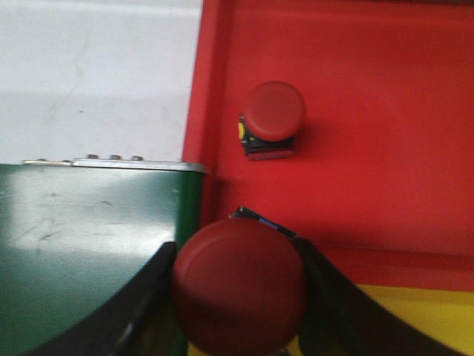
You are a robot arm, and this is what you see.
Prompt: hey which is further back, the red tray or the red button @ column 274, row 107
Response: The red tray

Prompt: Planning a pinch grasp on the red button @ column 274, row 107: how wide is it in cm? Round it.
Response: Around 4 cm

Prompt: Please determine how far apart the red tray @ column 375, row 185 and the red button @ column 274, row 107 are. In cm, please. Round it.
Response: Around 12 cm

